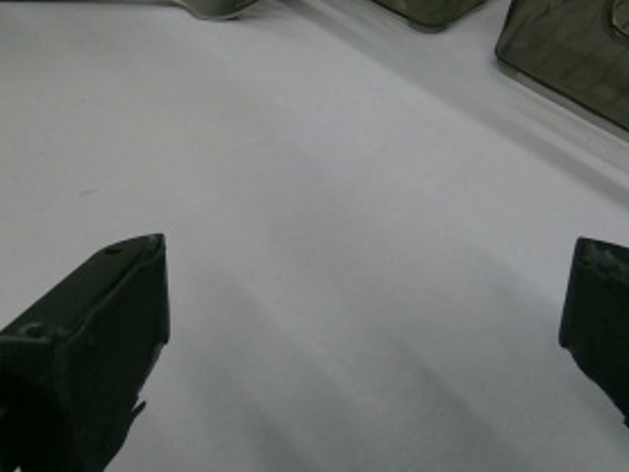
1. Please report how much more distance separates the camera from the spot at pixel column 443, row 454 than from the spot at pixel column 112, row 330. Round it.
2 in
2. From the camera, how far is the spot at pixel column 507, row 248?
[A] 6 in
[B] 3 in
A
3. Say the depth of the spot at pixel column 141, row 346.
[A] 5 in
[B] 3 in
B
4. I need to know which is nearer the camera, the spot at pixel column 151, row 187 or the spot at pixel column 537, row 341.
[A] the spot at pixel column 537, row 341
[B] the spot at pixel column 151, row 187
A
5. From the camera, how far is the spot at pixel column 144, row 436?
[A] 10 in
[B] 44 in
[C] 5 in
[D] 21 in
C
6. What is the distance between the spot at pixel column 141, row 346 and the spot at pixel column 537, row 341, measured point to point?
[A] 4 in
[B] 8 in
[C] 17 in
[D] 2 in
A
